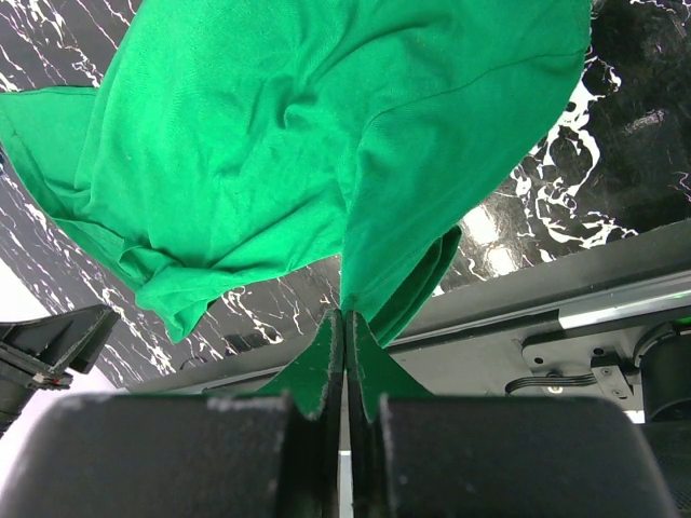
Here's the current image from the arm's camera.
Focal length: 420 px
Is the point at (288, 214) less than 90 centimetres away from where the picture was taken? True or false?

True.

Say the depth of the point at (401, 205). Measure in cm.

21.0

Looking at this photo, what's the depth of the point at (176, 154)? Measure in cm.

35.8

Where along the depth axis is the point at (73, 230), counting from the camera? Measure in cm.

52.3

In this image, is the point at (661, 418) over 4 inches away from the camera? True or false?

True.

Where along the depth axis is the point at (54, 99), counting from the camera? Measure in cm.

42.1

